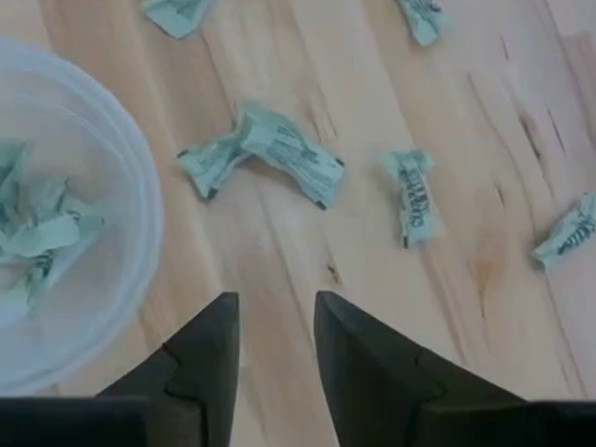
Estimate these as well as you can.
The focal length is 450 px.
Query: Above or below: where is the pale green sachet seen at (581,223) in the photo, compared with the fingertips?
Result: above
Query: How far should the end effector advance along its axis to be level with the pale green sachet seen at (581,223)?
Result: 14.8 cm
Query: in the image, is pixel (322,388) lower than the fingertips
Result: yes
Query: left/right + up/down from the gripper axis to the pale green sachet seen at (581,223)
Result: 19.1 cm right / 2.9 cm down
